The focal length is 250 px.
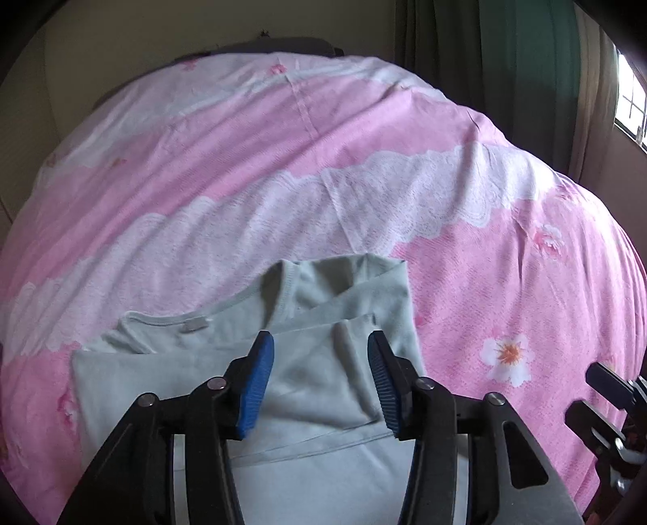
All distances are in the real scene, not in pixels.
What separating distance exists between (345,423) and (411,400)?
9.4 cm

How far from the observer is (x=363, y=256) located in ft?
0.653

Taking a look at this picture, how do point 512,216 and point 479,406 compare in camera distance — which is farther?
point 512,216

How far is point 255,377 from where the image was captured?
0.086 meters

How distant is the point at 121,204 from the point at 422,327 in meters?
0.395

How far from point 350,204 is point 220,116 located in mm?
291

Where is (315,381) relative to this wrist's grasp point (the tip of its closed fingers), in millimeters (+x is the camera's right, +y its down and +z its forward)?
(-2, 39, 30)

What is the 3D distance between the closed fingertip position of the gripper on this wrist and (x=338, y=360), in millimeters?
46

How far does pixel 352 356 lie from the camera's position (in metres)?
0.164

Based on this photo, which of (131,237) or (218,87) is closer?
(131,237)

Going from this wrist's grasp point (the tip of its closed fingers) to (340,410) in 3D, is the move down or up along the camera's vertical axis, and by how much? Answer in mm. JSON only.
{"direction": "down", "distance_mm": 56}

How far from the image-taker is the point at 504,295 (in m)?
0.197

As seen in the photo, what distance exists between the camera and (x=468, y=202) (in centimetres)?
24.6

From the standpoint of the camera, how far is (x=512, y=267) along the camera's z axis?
212 mm

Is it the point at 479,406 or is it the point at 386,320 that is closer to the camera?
the point at 479,406

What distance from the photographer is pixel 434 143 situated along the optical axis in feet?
0.993

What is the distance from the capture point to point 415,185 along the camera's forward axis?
258 mm

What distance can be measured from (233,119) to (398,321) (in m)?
0.375

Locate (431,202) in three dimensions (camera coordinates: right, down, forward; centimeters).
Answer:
(12.5, -8.0, 25.0)

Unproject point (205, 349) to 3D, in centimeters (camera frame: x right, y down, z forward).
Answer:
(-9.3, 6.1, 18.1)

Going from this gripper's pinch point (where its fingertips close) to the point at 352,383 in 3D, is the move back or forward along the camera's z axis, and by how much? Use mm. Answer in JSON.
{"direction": "forward", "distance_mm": 26}

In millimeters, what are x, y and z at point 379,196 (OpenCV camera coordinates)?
(64, -83, 252)

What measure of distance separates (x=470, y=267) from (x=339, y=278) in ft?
0.441

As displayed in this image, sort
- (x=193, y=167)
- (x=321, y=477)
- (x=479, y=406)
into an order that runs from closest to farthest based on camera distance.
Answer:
(x=479, y=406) < (x=321, y=477) < (x=193, y=167)

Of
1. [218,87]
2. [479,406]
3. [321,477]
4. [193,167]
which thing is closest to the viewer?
[479,406]

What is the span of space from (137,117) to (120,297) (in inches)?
18.07

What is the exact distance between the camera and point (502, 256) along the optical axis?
219 millimetres
